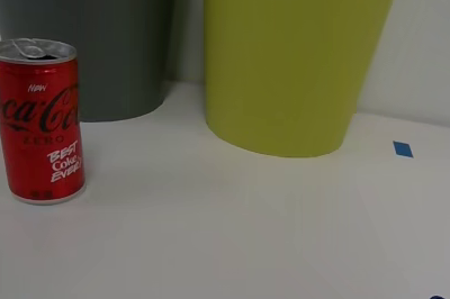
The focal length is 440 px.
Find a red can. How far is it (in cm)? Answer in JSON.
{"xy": [36, 91], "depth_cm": 27.0}
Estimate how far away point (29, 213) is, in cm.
30.4
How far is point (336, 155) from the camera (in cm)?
46.3
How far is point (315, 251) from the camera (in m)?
0.316
